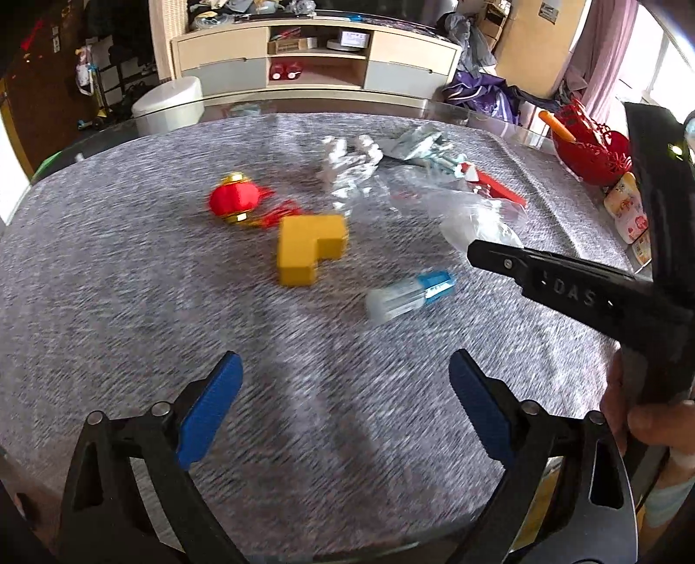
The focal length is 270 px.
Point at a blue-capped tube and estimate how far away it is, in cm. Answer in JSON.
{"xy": [408, 293], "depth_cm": 14.7}
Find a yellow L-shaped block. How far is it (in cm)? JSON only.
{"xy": [310, 247], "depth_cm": 15.0}
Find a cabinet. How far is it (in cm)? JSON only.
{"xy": [312, 60], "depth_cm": 115.9}
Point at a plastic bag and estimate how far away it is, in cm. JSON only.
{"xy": [473, 221], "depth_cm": 16.2}
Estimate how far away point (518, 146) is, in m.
0.344
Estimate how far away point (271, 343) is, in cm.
13.8
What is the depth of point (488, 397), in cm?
7.4
